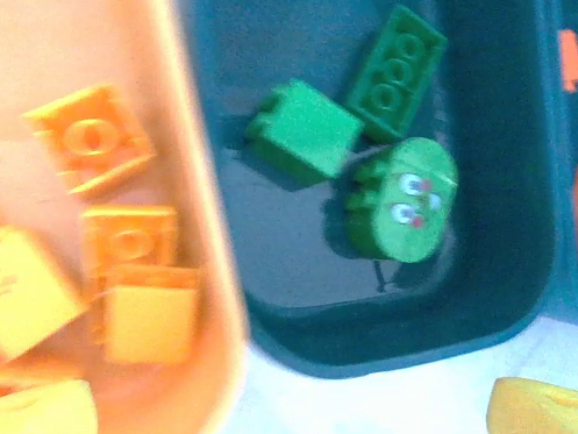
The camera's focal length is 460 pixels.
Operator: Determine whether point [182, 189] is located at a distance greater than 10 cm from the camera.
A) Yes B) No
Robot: A
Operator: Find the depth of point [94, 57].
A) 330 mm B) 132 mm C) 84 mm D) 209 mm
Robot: D
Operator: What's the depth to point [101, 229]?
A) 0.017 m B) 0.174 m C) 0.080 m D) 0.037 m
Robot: B
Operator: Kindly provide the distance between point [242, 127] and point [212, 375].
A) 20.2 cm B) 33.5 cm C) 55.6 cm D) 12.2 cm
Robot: D
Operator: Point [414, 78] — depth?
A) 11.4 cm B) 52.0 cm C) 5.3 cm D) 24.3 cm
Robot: D
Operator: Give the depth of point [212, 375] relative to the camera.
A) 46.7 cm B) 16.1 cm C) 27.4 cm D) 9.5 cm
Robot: B
